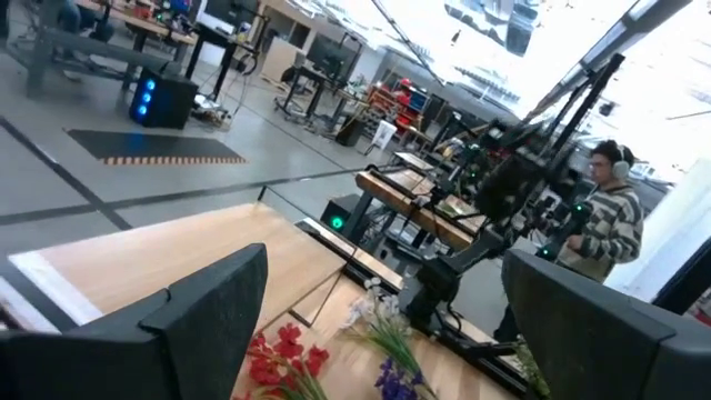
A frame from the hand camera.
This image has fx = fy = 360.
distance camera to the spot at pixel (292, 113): 5.56m
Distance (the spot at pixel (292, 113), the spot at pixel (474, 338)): 5.20m
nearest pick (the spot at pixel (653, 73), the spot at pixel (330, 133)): The spot at pixel (653, 73)
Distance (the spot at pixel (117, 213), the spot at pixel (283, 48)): 3.97m
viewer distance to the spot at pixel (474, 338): 0.81m
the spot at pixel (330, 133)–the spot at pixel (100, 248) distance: 5.12m
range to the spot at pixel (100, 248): 0.37m
